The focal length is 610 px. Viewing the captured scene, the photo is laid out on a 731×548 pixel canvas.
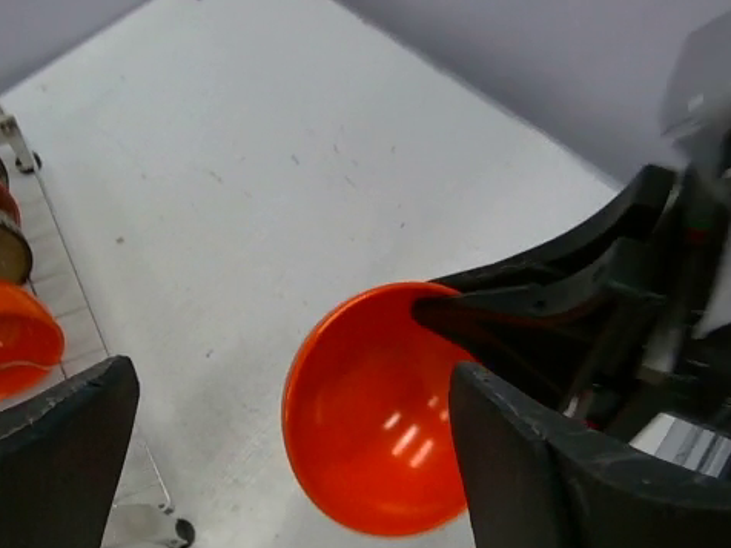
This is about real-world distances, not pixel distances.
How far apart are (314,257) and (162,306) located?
5.73 inches

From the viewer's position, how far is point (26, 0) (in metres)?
0.57

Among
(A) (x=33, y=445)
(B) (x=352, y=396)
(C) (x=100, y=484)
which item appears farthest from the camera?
(B) (x=352, y=396)

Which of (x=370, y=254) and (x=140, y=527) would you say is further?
(x=370, y=254)

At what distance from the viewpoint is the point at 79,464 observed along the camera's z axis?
0.11 metres

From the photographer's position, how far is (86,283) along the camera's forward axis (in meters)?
0.52

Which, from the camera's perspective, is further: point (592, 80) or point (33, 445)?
point (592, 80)

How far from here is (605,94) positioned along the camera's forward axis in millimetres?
640

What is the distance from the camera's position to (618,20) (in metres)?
0.59

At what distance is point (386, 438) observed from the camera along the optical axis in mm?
289

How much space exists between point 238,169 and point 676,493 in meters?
0.56

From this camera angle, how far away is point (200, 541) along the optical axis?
1.436 ft

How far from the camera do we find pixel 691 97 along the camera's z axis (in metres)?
0.15

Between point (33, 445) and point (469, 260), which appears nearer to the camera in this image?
point (33, 445)

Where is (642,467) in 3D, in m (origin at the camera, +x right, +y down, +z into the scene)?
(0.037, 0.026, 0.083)

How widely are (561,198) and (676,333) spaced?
1.553ft

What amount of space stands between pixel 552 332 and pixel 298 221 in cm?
37.9

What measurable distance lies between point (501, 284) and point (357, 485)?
0.11m

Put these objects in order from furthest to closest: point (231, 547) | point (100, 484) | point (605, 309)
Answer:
point (231, 547) → point (605, 309) → point (100, 484)

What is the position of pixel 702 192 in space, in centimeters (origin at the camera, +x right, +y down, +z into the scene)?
(10.3, -2.5, 19.5)

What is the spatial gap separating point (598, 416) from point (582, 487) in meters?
0.17

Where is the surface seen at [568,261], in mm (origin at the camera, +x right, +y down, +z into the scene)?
(76, -4, 234)

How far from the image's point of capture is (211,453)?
46.8 centimetres
